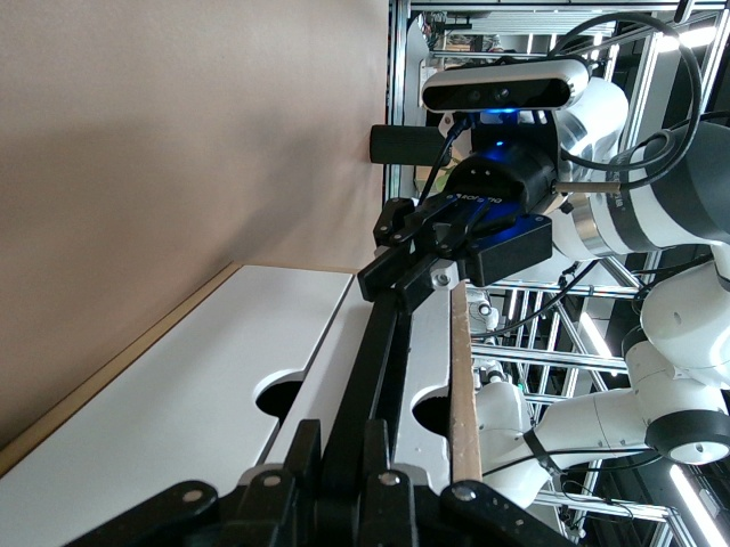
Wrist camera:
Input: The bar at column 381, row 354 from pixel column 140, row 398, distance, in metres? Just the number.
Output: 0.133
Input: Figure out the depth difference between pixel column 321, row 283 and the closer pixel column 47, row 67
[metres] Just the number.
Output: 0.161
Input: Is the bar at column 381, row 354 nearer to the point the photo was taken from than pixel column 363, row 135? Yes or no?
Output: Yes
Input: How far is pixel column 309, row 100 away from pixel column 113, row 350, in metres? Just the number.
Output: 0.446
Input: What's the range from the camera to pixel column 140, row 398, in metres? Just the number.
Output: 0.233
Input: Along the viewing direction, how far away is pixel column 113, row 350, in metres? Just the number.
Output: 0.260
